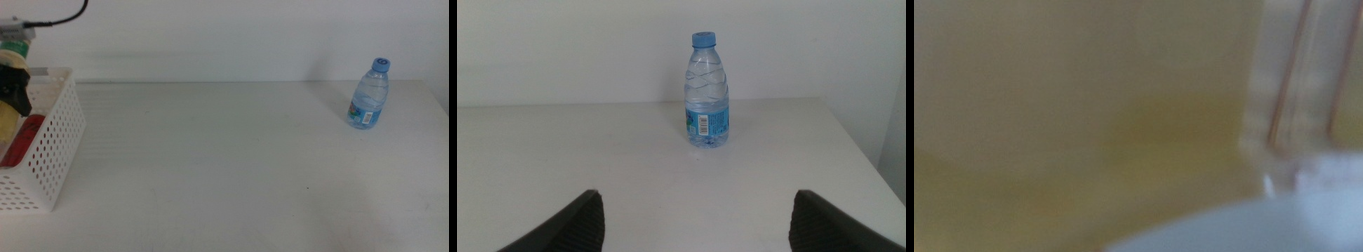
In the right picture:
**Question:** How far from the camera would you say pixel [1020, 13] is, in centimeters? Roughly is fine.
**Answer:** ~23 centimeters

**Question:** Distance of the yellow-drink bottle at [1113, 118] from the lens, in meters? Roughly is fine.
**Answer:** ~0.23 meters

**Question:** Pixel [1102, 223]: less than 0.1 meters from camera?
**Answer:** No

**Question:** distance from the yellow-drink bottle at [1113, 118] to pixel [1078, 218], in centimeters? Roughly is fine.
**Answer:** ~5 centimeters

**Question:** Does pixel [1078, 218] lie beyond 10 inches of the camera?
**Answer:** No

